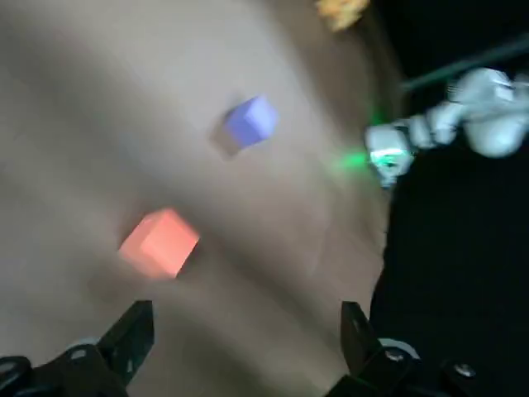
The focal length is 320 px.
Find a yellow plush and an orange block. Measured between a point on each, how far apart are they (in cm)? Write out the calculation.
Yellow plush: pixel (340, 12), depth ≈ 99.2 cm
Orange block: pixel (159, 247), depth ≈ 39.1 cm
Difference across the image ≈ 74.3 cm
Depth difference = 99.2 - 39.1 = 60.1 cm
Straight-line distance = sqrt(difference across the image^2 + depth difference^2) = sqrt(74.3^2 + 60.1^2) = 95.6 cm
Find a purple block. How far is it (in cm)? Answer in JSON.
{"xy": [250, 123], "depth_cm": 47.3}
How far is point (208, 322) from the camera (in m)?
0.50
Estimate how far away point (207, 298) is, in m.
0.51
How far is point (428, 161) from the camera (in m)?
1.14
